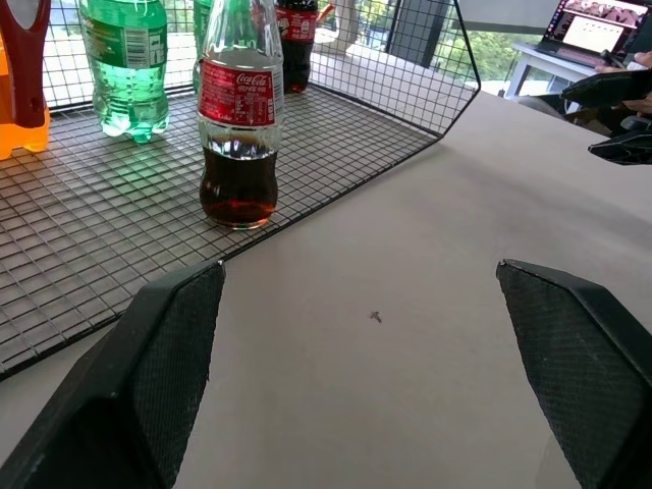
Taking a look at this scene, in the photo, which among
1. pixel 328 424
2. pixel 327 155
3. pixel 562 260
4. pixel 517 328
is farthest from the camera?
pixel 327 155

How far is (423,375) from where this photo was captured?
0.211 m

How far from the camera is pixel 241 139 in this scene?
24.7cm

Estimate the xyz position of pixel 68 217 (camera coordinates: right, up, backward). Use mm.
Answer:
(-173, 19, -263)

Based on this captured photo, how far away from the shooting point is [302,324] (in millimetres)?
226

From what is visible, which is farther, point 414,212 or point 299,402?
point 414,212

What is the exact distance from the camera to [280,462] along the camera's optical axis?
164 mm

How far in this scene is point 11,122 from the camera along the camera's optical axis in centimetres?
28.2

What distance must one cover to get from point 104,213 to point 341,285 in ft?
0.555

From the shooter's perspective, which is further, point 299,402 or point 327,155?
point 327,155

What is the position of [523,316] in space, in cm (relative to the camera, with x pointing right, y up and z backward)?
(4.4, -1.6, -9.2)

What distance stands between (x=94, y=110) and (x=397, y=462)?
1.312 feet

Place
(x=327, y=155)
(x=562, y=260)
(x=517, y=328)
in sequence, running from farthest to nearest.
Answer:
(x=327, y=155), (x=562, y=260), (x=517, y=328)

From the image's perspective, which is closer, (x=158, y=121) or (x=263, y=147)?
(x=263, y=147)

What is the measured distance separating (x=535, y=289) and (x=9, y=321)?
22.9cm

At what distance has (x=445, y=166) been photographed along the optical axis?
16.53 inches

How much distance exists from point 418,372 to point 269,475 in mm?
92

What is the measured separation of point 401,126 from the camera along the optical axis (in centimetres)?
48.7

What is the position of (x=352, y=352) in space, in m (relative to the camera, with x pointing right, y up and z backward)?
(0.012, -0.058, -0.216)

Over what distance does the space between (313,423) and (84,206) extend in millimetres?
216

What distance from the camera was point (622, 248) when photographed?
0.350 meters

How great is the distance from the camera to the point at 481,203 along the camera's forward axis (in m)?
0.371

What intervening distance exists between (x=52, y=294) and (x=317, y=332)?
14.3 centimetres
